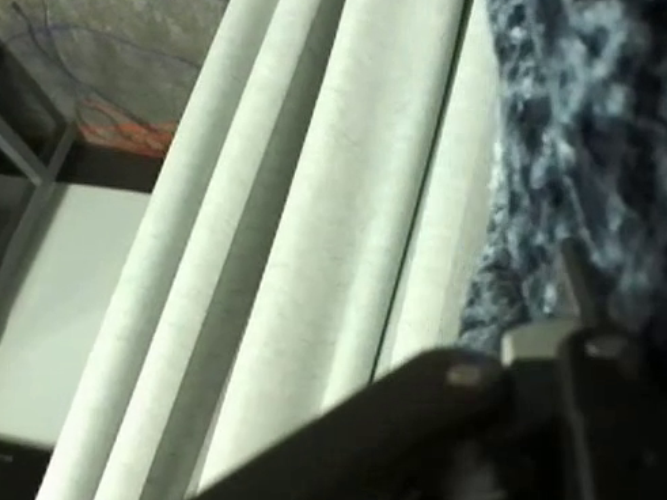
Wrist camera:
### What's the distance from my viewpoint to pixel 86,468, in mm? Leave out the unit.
1555

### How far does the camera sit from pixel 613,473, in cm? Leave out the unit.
9.5

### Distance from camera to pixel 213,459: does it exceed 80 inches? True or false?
False.

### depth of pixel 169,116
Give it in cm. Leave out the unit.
314.8

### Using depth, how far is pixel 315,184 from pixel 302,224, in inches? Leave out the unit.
2.9

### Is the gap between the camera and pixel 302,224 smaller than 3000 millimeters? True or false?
True.

